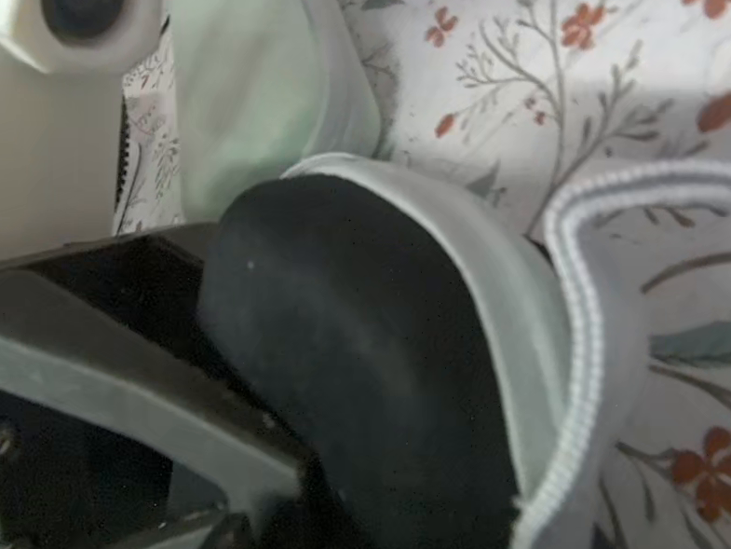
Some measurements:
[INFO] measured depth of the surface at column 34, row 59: 5.0 inches
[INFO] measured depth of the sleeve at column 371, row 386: 3.5 inches
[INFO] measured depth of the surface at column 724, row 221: 4.7 inches
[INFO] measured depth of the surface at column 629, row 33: 5.7 inches
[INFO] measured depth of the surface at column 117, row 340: 4.6 inches
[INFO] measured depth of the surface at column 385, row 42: 8.9 inches
